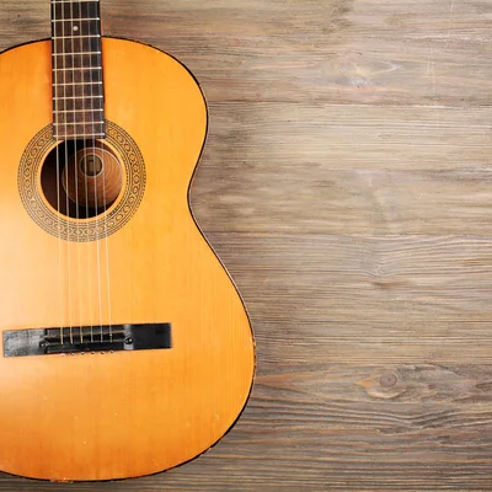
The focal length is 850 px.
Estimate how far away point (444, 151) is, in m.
1.077
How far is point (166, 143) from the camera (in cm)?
92.7
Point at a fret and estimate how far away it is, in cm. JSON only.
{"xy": [79, 91], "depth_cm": 91.8}
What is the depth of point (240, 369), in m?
0.928
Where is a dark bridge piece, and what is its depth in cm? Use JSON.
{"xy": [86, 340], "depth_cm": 92.7}
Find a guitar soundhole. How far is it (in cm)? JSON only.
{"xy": [81, 178], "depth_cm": 94.7}
